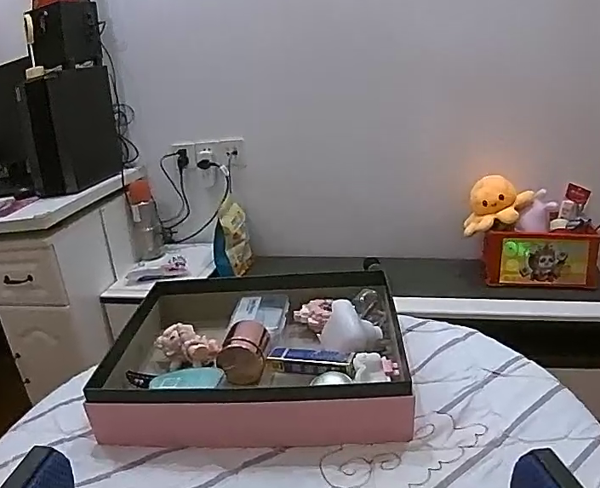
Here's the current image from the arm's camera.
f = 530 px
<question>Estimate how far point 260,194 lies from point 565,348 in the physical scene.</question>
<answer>~103.1 centimeters</answer>
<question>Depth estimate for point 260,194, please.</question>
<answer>~168.5 centimeters</answer>
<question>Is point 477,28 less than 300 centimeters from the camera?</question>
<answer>yep</answer>
